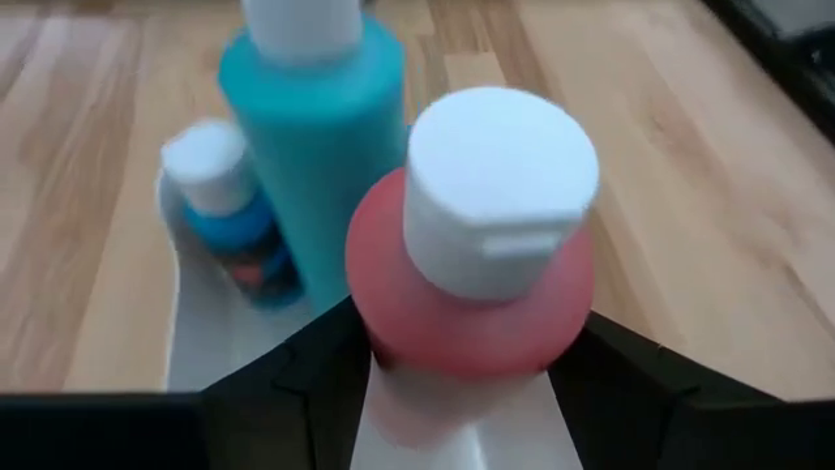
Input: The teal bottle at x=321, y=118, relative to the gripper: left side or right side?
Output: Left
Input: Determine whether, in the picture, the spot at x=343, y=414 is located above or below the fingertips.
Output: Below
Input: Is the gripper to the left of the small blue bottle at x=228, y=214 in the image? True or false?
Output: False
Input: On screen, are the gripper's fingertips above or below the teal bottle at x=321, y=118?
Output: Below
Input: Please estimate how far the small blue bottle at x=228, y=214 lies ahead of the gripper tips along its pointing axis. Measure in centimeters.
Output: 5 centimeters
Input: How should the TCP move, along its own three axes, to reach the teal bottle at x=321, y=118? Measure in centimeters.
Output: 3 centimeters to the left, then 5 centimeters up, then 1 centimeter forward
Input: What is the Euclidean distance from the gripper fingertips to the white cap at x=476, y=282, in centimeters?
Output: 5 centimeters
